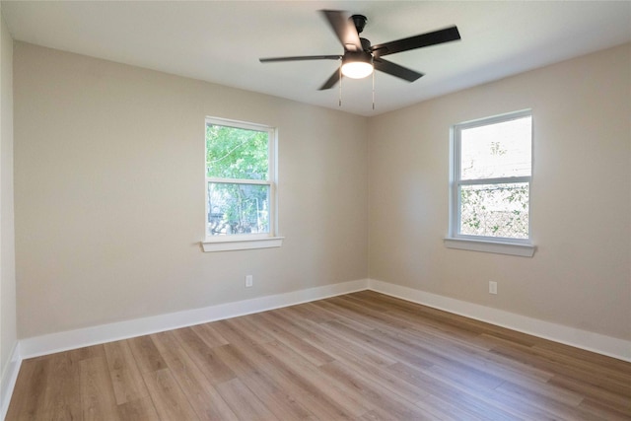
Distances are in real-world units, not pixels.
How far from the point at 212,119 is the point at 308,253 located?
1.95 metres

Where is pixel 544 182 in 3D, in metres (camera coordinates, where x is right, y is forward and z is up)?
(2.12, 3.10, 0.26)

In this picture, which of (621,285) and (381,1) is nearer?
(381,1)

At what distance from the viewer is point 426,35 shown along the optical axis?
6.36ft

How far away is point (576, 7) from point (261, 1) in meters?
2.01

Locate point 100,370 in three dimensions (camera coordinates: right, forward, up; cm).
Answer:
(-158, 246, -117)

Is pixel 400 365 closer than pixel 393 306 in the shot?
Yes

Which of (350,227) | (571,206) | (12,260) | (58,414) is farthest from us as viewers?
(350,227)

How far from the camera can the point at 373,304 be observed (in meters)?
4.12

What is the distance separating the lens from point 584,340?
9.34ft

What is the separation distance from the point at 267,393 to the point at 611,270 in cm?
286

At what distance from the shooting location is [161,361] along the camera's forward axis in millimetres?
2604

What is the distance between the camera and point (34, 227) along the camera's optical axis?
8.80ft

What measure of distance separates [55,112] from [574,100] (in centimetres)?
440

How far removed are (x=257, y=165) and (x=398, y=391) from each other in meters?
2.73

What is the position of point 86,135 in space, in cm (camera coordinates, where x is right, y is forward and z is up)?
(-197, 288, 64)

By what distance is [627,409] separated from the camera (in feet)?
6.59

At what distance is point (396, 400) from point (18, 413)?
88.6 inches

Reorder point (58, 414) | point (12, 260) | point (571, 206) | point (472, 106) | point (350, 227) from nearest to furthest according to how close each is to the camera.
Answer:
point (58, 414)
point (12, 260)
point (571, 206)
point (472, 106)
point (350, 227)

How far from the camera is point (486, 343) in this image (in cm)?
297

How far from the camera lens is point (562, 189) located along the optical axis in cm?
298

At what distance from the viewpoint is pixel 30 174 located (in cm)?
266

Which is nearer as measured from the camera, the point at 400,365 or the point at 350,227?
the point at 400,365
